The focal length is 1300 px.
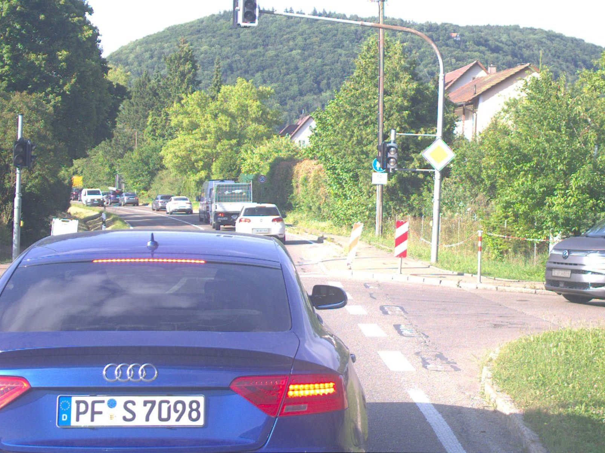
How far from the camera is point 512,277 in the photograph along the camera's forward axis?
27.5 m

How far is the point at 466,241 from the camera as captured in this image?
4083 cm

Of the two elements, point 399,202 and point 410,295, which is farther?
point 399,202

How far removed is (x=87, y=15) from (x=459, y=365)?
62.3 meters

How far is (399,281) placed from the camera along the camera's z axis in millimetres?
26124

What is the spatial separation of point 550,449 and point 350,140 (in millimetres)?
47482

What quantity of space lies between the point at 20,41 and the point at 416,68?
83.3ft

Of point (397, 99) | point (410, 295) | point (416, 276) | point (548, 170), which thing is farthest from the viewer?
point (397, 99)

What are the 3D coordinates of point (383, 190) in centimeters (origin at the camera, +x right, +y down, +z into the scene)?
(342, -150, 5443)

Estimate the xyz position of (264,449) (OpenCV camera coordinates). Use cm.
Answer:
(-13, 78, 457)

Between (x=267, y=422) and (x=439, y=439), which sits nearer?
(x=267, y=422)

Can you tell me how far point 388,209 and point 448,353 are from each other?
4102 centimetres

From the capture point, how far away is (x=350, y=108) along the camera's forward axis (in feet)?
176

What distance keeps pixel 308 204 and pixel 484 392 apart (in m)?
67.7

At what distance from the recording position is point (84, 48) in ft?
233

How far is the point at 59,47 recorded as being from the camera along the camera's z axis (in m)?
70.1

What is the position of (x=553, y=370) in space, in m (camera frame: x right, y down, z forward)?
(2.11, 1.21, 10.92)

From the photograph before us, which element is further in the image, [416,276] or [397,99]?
[397,99]

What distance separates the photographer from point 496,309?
2029 cm

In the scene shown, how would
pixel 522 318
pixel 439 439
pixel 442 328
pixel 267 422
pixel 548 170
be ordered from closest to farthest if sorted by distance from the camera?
pixel 267 422 < pixel 439 439 < pixel 442 328 < pixel 522 318 < pixel 548 170

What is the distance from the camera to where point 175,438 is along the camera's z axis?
4575mm

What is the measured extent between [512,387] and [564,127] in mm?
18790

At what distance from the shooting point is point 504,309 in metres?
20.4
